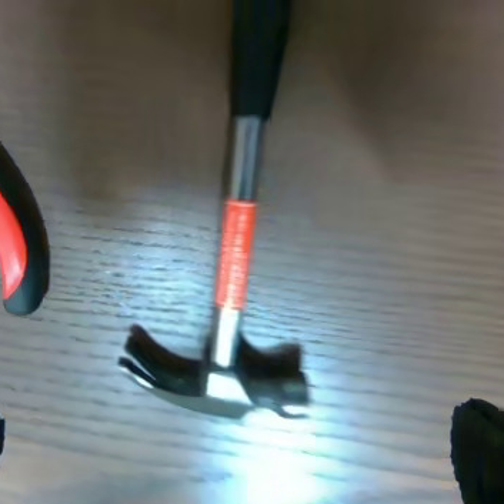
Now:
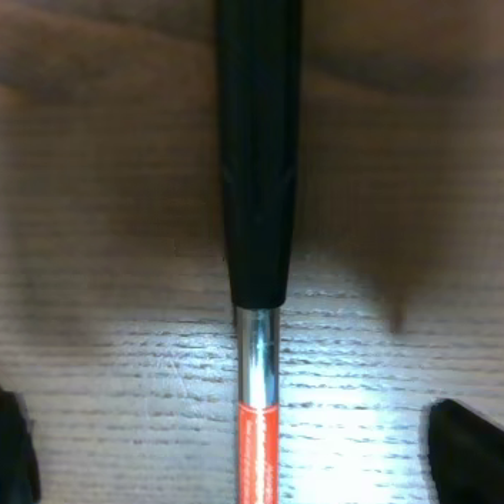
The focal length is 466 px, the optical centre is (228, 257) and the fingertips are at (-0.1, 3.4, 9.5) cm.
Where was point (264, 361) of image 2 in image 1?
[250, 162]
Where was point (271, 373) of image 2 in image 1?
[254, 173]
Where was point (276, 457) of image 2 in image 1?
[250, 248]
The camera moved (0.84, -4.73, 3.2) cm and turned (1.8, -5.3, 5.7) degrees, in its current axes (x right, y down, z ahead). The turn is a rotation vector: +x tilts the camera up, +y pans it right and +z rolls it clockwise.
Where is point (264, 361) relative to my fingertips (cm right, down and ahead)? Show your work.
In image 1: (250, 162)
Lens distortion: small
With the camera's turn undone = (250, 162) rotated by (-1.8, 5.3, -5.7) degrees = (284, 173)
Disparity in y = 173 - 361 = -188 px
Pixels from centre = 173 - 257 = -84 px
Depth = (focal length · move down - pixels from centre · move ahead) / disparity = (466 · (-4.73) - (-84) · 3.2) / (-188) = (-2204.18 - (-268.8)) / (-188) = -1935.38 / (-188) = 10.3 cm
Right of the camera = (x - centre x) · depth / focal length = (264 - 228) · 10.3 / 466 = 0.8 cm
Down from the camera = (y - centre y) · depth / focal length = (361 - 257) · 10.3 / 466 = 2.3 cm
Offset = (right, down, depth) - fingertips = (0.8, 2.3, 10.3) - (-0.1, 3.4, 9.5) = (0.9, -1.1, 0.8) cm
Would the fingertips close on that exact spot? maybe
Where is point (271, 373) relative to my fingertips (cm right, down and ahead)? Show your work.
In image 1: (254, 173)
Lens distortion: small
With the camera's turn undone = (254, 173) rotated by (-1.8, 5.3, -5.7) degrees = (289, 183)
Disparity in y = 183 - 373 = -190 px
Pixels from centre = 183 - 257 = -74 px
Depth = (focal length · move down - pixels from centre · move ahead) / disparity = (466 · (-4.73) - (-74) · 3.2) / (-190) = (-2204.18 - (-236.8)) / (-190) = -1967.38 / (-190) = 10.4 cm
Right of the camera = (x - centre x) · depth / focal length = (271 - 228) · 10.4 / 466 = 1.0 cm
Down from the camera = (y - centre y) · depth / focal length = (373 - 257) · 10.4 / 466 = 2.6 cm
Offset = (right, down, depth) - fingertips = (1.0, 2.6, 10.4) - (-0.1, 3.4, 9.5) = (1.1, -0.8, 0.9) cm
Would the fingertips close on that exact spot? maybe
